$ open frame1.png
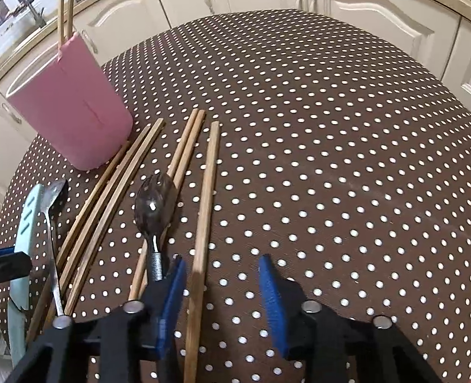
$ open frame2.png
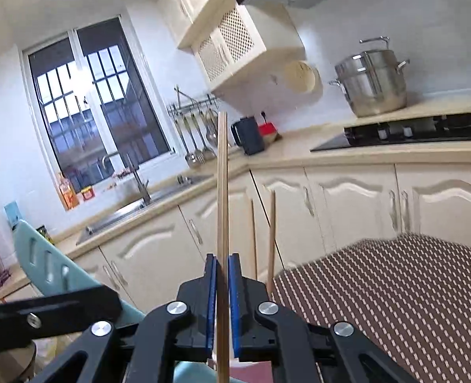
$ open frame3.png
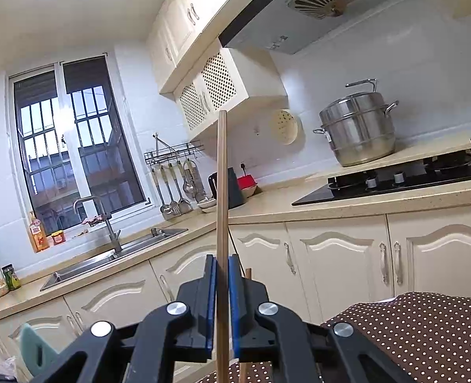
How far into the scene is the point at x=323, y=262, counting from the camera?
roughly 0.794 m
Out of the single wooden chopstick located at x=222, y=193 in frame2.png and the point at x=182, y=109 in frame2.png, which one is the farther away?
the point at x=182, y=109 in frame2.png
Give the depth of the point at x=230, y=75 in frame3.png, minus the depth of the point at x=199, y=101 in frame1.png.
1.020 m
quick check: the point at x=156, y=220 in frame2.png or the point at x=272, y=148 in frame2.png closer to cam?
the point at x=156, y=220 in frame2.png
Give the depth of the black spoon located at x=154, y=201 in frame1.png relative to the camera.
roughly 0.156 m
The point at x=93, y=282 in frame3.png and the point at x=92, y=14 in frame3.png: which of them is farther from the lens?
the point at x=92, y=14 in frame3.png
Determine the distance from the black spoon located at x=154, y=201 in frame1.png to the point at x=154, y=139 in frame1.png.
roughly 0.070 m
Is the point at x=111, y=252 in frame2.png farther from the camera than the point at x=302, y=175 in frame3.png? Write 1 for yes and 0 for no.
0
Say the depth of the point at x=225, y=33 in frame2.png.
roughly 1.305 m
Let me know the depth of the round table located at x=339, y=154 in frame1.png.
roughly 0.162 m
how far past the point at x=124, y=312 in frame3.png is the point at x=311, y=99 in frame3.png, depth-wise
roughly 0.384 m
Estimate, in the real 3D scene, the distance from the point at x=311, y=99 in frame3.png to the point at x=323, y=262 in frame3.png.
roughly 0.901 m
